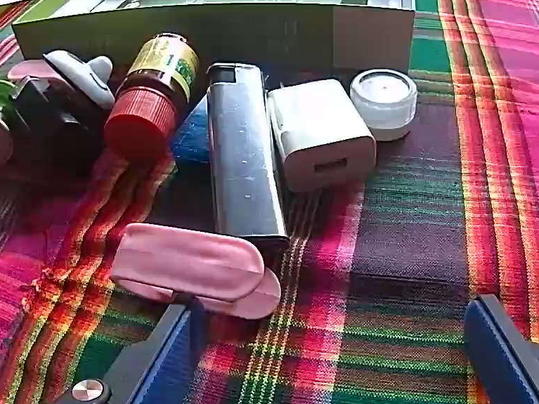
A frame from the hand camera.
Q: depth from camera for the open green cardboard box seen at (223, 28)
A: around 8 in
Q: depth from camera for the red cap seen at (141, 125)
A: around 6 in
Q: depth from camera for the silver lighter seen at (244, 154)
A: around 6 in
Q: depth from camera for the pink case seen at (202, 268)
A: around 4 in
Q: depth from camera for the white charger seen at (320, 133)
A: around 6 in
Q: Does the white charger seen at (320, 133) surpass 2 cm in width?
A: yes
